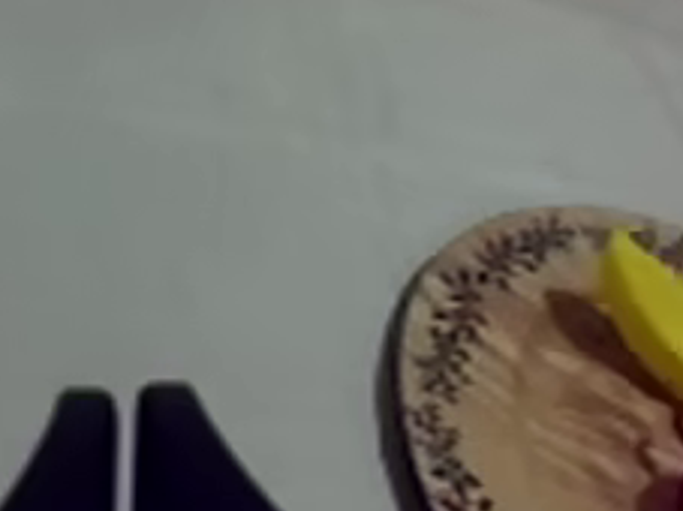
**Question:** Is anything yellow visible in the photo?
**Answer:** Yes, at the right edge.

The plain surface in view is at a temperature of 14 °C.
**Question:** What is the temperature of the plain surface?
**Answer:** The surface is at 14 °C.

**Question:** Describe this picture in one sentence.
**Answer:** Two black gripper fingers are over a plain grey surface, next to a round tan plate or board with a dark leafy border and a yellow object on it.

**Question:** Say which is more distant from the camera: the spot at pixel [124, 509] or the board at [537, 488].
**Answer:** the board at [537, 488]

